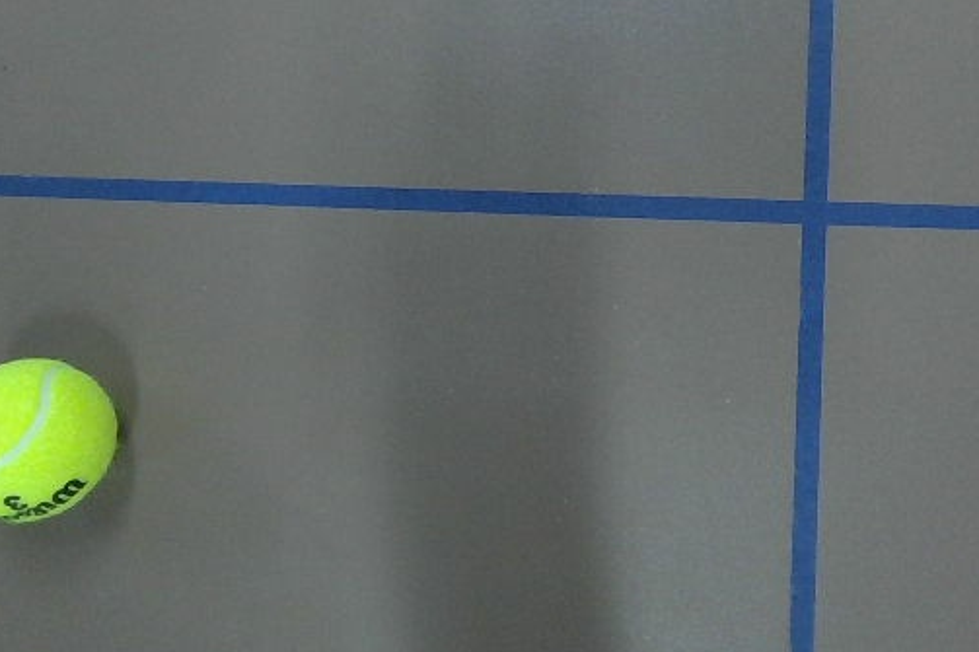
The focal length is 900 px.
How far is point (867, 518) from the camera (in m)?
0.378
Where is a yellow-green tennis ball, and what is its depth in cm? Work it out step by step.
Location: (26, 431)
Edge pixels: (8, 521), (44, 359)
Size in pixels = sqrt((44 - 8)^2 + (521 - 359)^2) = 166 px
Real size ≈ 6.6 cm
Depth = focal length * real size / size in pixels = 900 * 6.6 / 166 = 35.8 cm
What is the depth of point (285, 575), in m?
0.407
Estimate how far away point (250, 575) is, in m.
0.409
